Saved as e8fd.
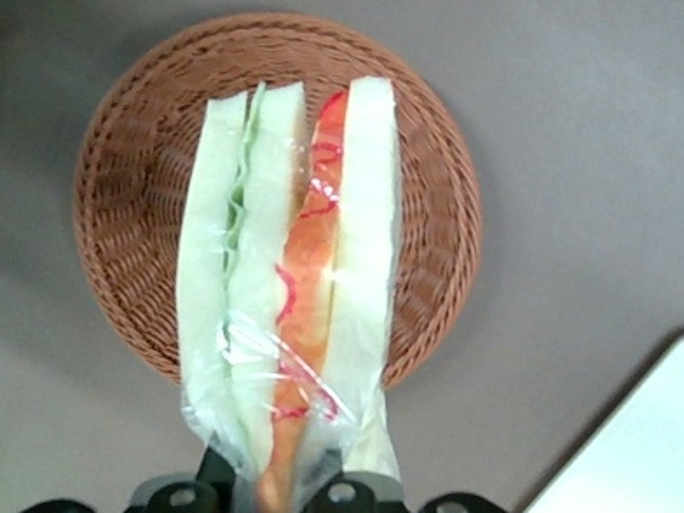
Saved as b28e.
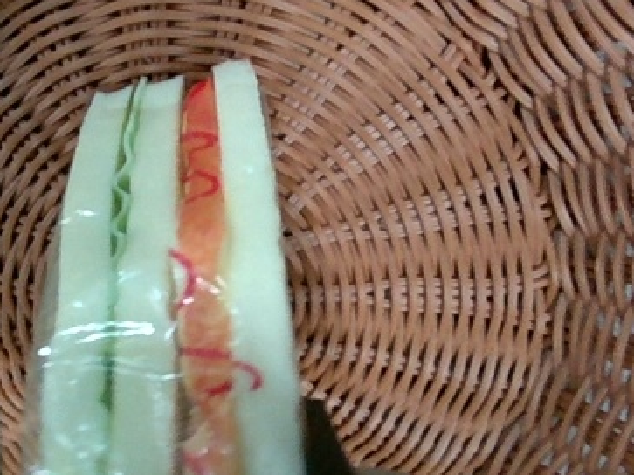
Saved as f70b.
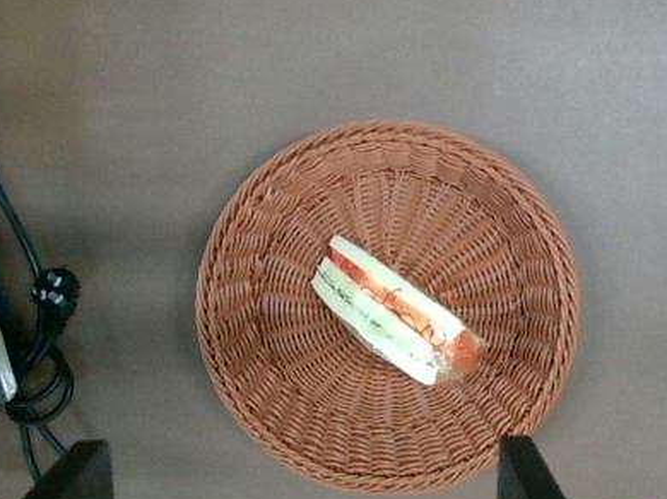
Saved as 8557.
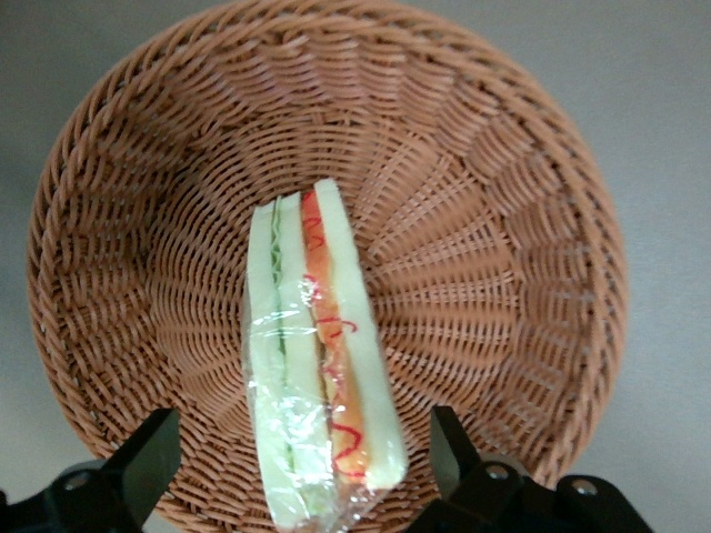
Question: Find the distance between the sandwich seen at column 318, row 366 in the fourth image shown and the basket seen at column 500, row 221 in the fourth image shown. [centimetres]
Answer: 12.7cm.

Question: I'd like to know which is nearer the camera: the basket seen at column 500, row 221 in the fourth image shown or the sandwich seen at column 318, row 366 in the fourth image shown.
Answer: The sandwich.

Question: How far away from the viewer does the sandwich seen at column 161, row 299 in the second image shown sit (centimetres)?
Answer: 14.7cm.

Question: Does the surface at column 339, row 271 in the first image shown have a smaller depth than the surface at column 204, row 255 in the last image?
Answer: Yes.

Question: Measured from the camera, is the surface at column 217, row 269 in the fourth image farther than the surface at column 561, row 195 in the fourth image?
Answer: Yes.

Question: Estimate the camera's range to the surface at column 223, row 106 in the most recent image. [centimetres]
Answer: 22.1cm.

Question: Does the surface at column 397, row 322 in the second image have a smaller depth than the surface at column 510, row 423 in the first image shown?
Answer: Yes.

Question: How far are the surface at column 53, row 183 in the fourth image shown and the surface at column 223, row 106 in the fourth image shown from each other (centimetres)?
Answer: 9.1cm.

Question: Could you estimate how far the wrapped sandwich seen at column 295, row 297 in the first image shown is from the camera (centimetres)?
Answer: 13.9cm.

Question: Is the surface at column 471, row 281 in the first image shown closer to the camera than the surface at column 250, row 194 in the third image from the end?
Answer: No.

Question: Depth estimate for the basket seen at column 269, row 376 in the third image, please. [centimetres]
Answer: 56.6cm.

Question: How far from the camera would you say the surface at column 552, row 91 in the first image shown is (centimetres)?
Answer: 48.2cm.

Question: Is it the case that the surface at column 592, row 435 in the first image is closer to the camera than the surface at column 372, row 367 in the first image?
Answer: No.

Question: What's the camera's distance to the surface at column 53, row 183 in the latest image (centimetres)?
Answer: 20.9cm.

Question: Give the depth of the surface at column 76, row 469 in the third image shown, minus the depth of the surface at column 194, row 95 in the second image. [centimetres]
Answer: -3.2cm.

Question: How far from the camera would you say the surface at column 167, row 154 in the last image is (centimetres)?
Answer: 23.3cm.

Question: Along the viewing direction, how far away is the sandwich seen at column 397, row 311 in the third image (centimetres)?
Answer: 47.5cm.

